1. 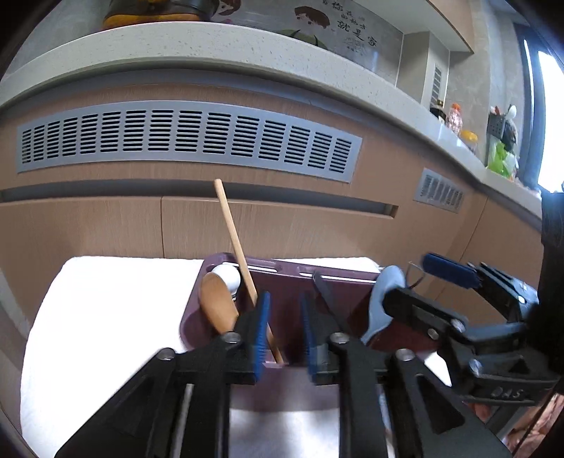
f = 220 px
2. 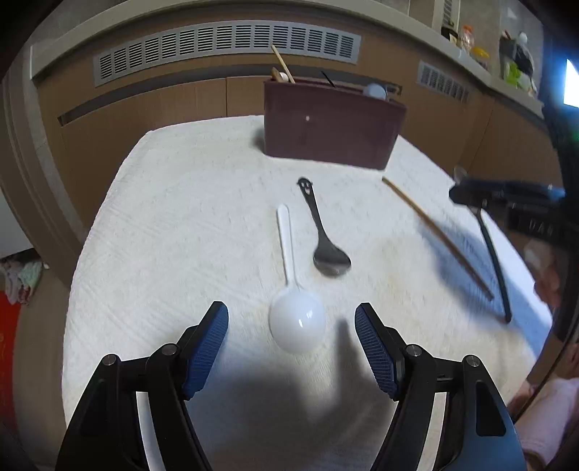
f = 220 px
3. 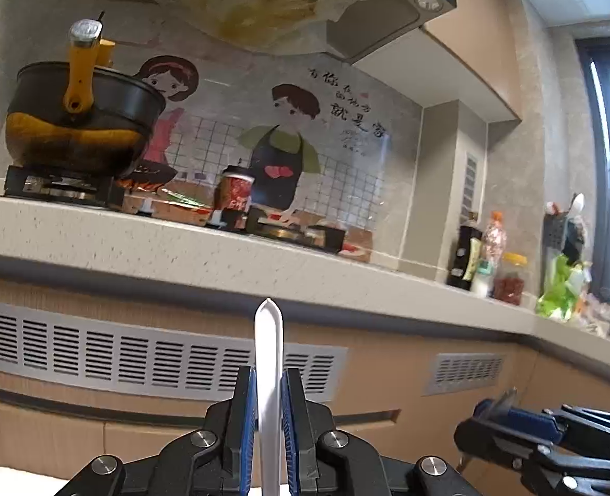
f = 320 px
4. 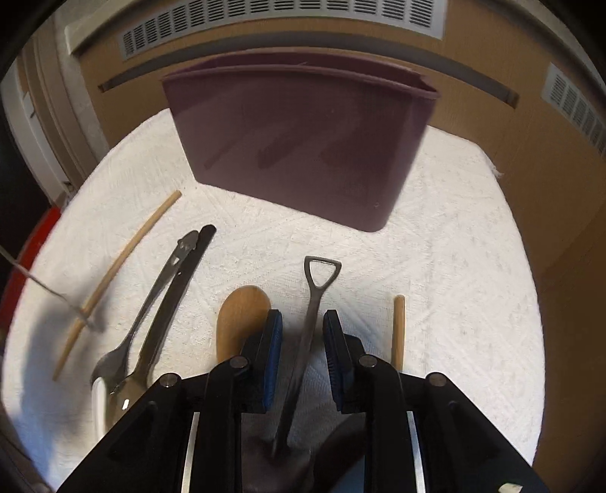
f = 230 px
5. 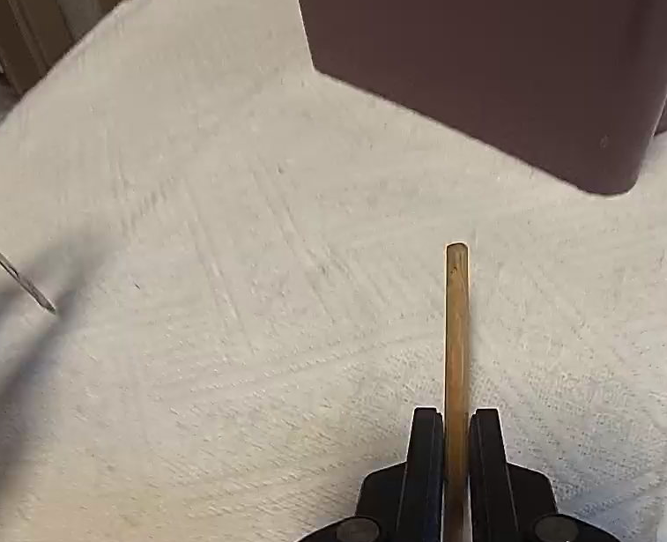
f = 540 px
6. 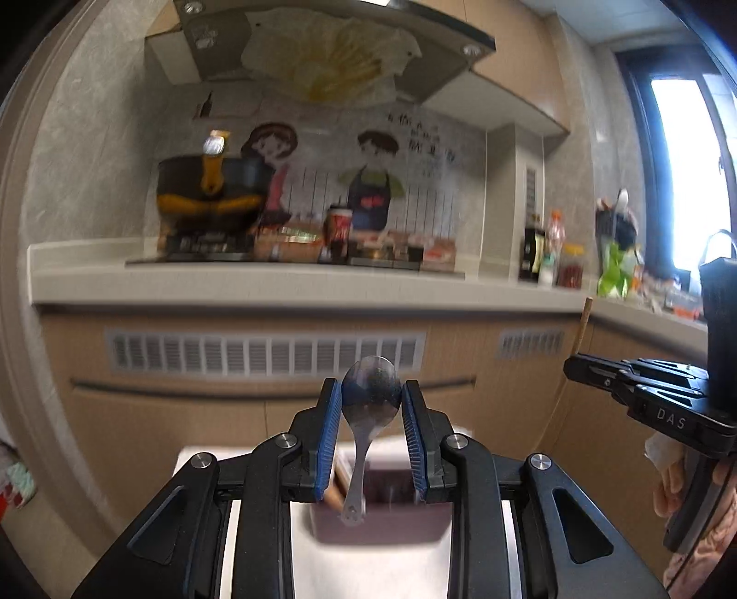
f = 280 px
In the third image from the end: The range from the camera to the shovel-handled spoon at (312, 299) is 133 mm.
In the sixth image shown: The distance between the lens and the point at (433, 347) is 529 mm.
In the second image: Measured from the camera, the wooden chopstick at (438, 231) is 213 mm away.
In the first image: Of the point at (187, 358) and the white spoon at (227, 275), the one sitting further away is the white spoon at (227, 275).
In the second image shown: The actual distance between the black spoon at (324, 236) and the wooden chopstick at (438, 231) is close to 141 mm.
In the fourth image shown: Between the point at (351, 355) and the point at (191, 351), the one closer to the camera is the point at (351, 355).
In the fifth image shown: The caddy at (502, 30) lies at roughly 174 mm from the camera.
